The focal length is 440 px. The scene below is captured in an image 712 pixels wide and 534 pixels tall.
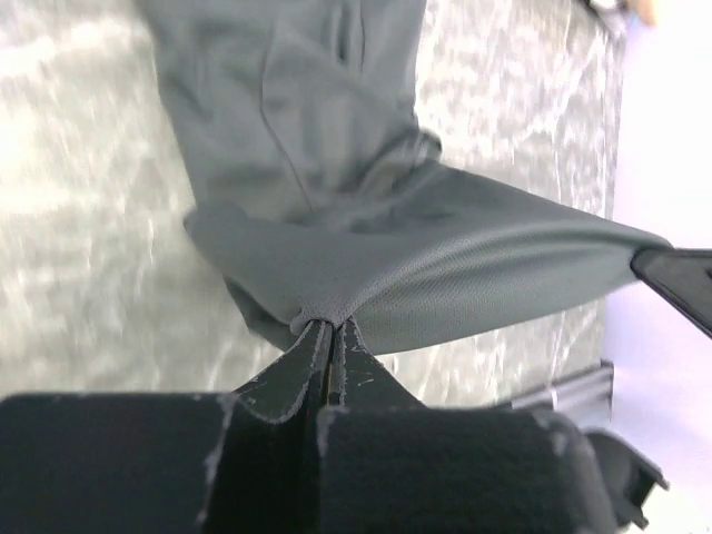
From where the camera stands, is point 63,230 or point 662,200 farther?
point 662,200

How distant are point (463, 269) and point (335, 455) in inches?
6.08

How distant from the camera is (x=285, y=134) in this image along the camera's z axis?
11.99 inches

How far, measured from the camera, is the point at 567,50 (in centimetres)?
52.6

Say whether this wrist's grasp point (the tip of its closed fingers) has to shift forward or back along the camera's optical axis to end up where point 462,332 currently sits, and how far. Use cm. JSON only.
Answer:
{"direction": "forward", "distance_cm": 4.5}

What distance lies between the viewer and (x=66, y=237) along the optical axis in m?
0.24

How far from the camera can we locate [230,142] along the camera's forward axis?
282 millimetres

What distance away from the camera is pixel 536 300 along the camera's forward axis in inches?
8.37

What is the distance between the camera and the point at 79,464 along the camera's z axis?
3.0 cm

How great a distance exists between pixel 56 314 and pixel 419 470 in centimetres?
27.2

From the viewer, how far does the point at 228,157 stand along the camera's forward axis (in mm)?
282

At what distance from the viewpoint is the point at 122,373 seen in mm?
265

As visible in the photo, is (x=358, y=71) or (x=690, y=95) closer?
(x=358, y=71)

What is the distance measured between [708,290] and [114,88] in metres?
0.34

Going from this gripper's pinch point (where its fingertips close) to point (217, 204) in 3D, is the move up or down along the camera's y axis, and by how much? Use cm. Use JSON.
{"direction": "up", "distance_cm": 6.0}

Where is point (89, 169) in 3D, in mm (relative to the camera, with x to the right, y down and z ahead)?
(-150, -57, 244)

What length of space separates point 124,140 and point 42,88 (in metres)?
0.04

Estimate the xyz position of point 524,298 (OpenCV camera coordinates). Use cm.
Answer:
(8.1, 1.4, 20.6)

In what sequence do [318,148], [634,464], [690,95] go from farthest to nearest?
[690,95] → [634,464] → [318,148]

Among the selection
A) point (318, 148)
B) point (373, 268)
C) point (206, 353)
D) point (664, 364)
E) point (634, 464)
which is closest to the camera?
point (373, 268)

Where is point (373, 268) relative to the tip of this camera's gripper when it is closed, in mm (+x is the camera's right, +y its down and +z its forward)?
(13, -18, 5)

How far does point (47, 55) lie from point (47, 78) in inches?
0.47

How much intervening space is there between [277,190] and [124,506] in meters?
0.28

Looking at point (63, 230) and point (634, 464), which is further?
point (634, 464)

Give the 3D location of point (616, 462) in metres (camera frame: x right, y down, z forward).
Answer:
(0.240, 0.176, 0.394)

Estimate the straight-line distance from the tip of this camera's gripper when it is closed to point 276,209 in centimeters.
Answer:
17.0

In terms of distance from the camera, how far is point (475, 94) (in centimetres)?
43.2
